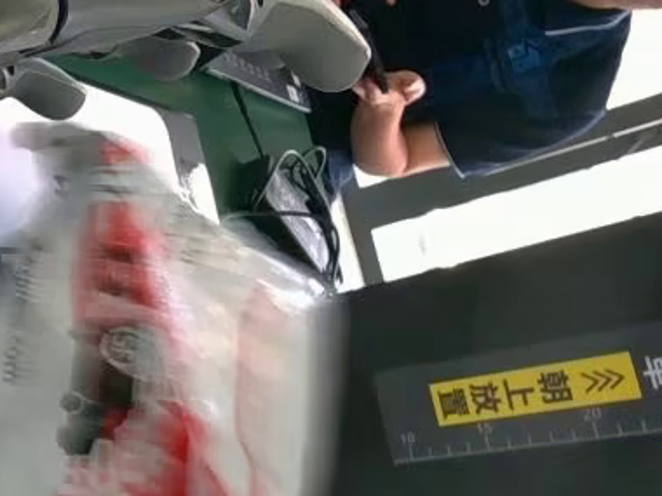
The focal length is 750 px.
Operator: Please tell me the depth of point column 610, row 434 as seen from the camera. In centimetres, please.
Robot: That's 38.9 centimetres.
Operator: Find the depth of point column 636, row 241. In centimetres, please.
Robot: That's 39.0 centimetres.
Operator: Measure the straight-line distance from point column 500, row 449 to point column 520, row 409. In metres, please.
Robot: Around 0.023 metres, point to point.
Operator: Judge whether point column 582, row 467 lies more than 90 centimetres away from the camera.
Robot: No
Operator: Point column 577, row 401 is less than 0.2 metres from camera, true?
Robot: No
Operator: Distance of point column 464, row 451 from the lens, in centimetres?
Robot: 41.3 centimetres.
